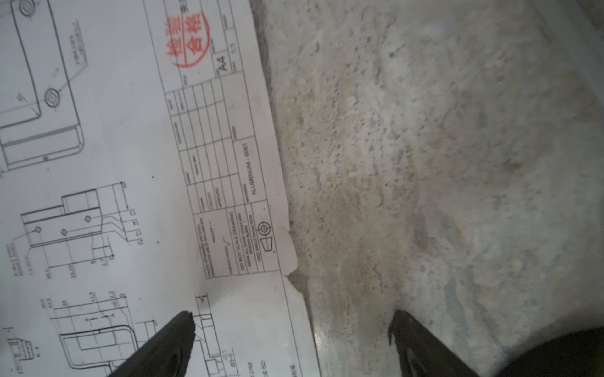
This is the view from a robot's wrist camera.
Question: if the hand moves 1 inch straight ahead, does it still fall short of the red stamp at (189,39)
Answer: yes

Question: Using the camera on my hand, how far up or down is the red stamp at (189,39) from where I point? A rough figure will do.
Answer: 4 inches up

Question: what's the side-to-side gap from the fingers to the red stamp at (189,39)
A rough figure will do.
Answer: 2 inches left

